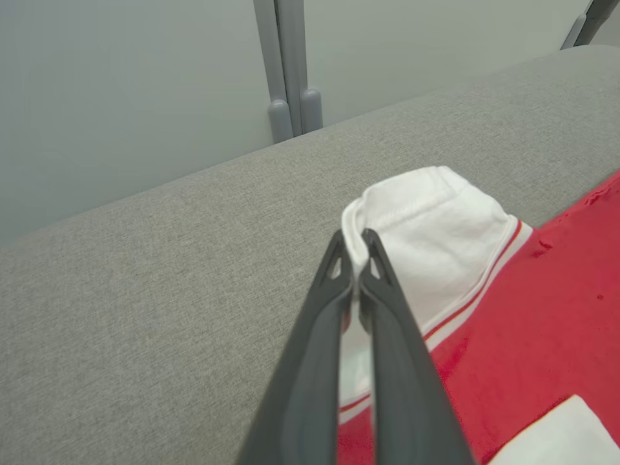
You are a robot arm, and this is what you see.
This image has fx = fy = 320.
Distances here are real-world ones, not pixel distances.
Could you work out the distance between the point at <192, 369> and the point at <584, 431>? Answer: 8.7in
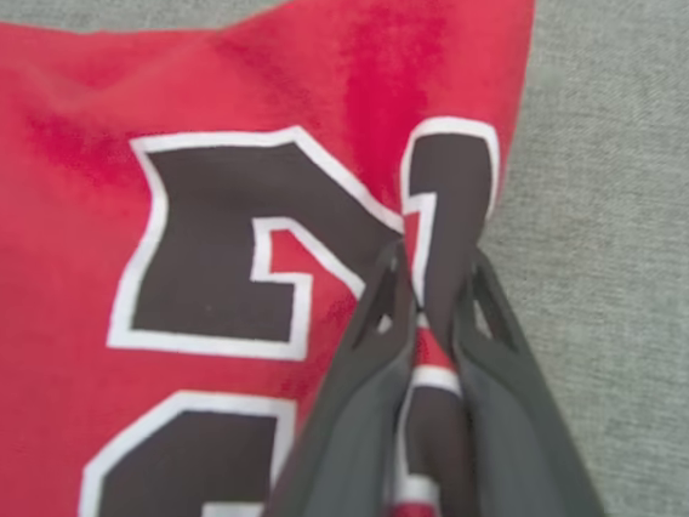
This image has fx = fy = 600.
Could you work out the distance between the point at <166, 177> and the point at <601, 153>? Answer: 4.0in
